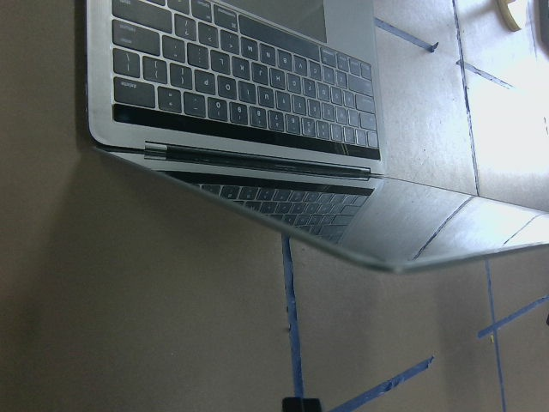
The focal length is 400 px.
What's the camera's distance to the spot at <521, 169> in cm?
73.9cm
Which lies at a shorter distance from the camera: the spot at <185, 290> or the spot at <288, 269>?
The spot at <185, 290>
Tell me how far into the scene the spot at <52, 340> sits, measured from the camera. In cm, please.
21.5cm
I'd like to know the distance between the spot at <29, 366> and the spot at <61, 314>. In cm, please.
2.9cm
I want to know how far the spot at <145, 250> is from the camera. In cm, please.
25.4cm
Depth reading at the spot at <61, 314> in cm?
21.9cm
